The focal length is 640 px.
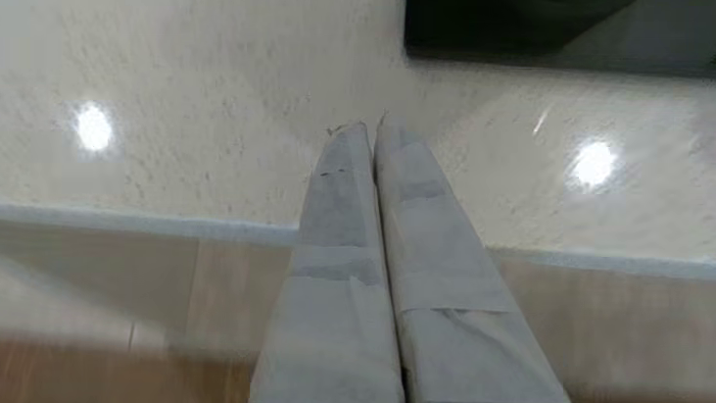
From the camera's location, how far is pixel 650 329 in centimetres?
121.4

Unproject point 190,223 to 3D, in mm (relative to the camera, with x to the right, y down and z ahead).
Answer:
(-92, 11, 341)

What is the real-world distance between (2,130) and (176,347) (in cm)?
81.4

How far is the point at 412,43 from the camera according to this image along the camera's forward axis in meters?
0.359

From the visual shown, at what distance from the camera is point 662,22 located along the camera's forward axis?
0.378 metres

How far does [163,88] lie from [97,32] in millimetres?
56

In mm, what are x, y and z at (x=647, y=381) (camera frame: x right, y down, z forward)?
(508, 318, 1178)

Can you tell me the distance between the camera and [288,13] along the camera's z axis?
0.373 meters

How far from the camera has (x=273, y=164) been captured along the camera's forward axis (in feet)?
1.139

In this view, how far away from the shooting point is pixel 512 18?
1.221ft

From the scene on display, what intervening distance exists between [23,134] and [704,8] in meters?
0.400

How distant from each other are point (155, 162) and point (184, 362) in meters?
0.830

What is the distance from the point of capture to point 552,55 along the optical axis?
0.365 meters

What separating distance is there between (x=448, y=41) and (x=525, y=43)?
44 millimetres

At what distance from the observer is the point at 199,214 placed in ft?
1.112

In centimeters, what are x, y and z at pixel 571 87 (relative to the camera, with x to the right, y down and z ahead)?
(11.9, -6.4, 36.7)

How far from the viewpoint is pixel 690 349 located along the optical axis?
1.199m

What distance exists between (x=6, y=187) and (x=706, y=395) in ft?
3.926
